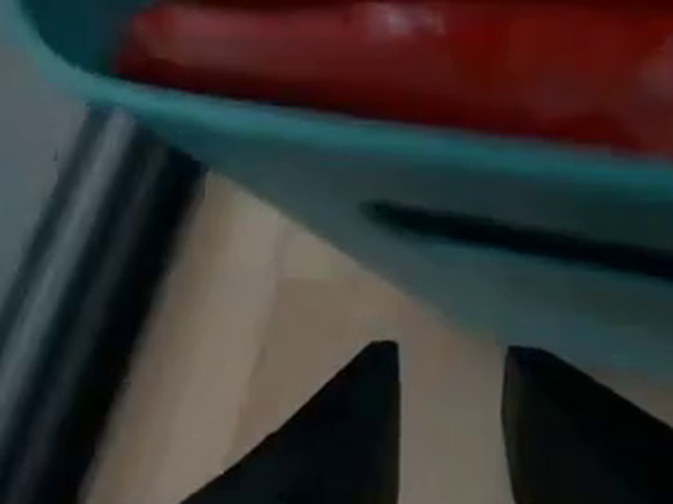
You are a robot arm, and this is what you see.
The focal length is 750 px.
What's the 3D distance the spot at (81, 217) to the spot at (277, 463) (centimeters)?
Around 17.5 centimeters.

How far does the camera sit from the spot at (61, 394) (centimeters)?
Close to 21.0 centimeters.

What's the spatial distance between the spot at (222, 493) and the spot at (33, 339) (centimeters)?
I'd say 16.9 centimeters.

